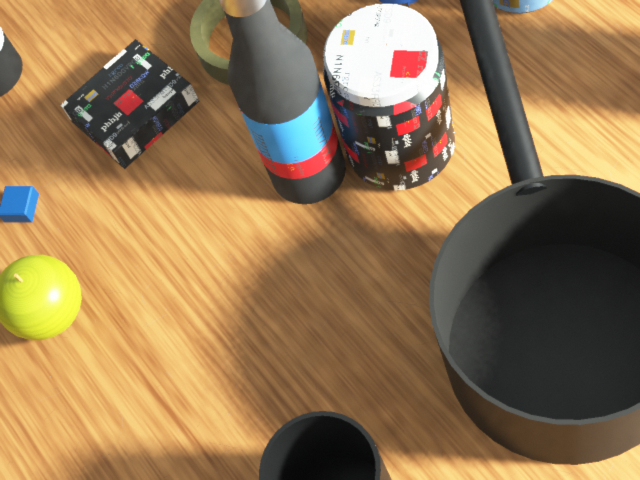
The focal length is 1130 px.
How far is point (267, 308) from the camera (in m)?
0.841
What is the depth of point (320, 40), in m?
0.945
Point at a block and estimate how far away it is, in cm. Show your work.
Pixel: (18, 204)
Opposite edges: (19, 186), (19, 222)
Size in the image = 222 - 186 = 36 px
Physical size ≈ 2.9 cm
Depth = focal length · physical size / size in the image = 1130 · 2.9 / 36 = 91.0 cm
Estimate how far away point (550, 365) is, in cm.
77.8
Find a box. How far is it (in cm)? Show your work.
Pixel: (130, 103)
Opposite edges: (90, 138), (169, 67)
Size in the image = √((169 - 90)² + (138 - 67)²) = 106 px
Physical size ≈ 8.6 cm
Depth = focal length · physical size / size in the image = 1130 · 8.6 / 106 = 91.7 cm
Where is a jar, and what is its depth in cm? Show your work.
Pixel: (390, 96)
Opposite edges: (332, 105), (447, 88)
Size in the image = √((447 - 332)² + (105 - 88)²) = 116 px
Physical size ≈ 8.1 cm
Depth = focal length · physical size / size in the image = 1130 · 8.1 / 116 = 78.9 cm
